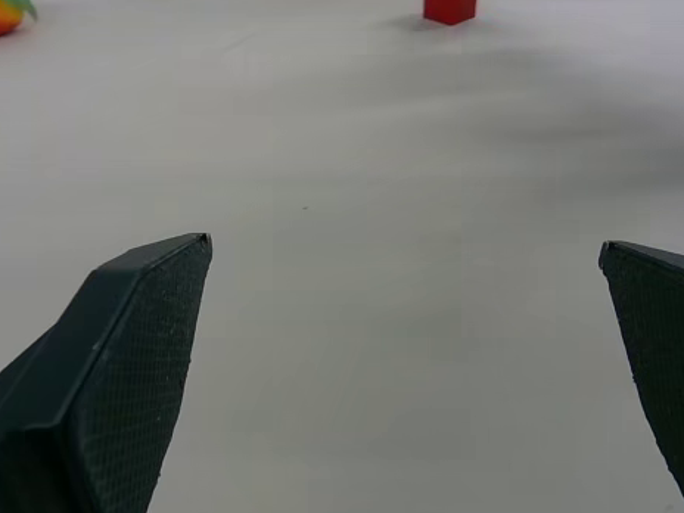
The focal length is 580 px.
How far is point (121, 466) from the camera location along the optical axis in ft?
0.227

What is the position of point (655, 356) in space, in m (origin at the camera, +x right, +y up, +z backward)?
(0.046, -0.015, -0.084)

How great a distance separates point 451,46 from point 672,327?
409 mm

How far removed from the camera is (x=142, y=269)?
78 millimetres

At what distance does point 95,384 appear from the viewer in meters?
0.063

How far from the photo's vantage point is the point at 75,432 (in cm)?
6.0

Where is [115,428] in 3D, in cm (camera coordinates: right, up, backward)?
(-2.5, -1.9, -6.8)

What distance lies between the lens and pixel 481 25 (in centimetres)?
47.5

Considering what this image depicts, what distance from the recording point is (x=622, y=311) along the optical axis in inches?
3.78

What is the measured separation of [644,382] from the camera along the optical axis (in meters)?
0.087

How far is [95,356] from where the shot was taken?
0.212ft

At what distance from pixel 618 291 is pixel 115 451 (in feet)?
0.263

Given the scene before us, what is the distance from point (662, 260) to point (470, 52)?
386 millimetres

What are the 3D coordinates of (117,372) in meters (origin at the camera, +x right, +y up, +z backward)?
(-0.025, -0.013, -0.068)

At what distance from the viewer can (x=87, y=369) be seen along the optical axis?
63 mm
